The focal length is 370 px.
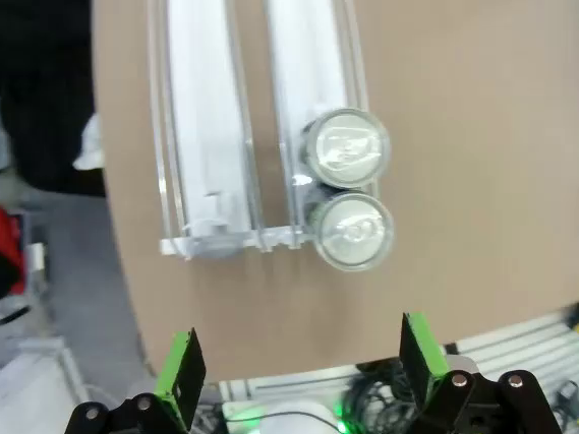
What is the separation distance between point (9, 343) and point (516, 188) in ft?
6.51

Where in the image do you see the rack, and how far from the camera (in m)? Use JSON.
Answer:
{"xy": [209, 118], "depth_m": 0.374}

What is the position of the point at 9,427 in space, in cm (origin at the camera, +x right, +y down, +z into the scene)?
(-101.1, 76.8, 89.6)

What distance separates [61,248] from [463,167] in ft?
4.75

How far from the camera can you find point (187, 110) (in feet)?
1.22

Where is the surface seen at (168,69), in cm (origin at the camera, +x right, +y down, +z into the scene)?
(-13.2, -16.1, 36.7)

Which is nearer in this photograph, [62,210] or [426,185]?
[426,185]

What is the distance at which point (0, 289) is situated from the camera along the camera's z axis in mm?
1076

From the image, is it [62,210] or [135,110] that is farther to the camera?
[62,210]

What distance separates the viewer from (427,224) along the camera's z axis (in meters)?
0.40

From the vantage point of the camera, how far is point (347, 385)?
55.5 centimetres

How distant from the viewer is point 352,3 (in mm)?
367

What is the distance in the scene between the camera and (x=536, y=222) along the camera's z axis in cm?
40.3

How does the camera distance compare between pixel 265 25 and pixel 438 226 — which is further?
pixel 438 226

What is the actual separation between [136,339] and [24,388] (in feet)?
1.74

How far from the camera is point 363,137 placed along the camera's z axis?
24.2cm

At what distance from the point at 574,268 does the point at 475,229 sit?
7.67 inches

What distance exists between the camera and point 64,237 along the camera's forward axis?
1.29 m
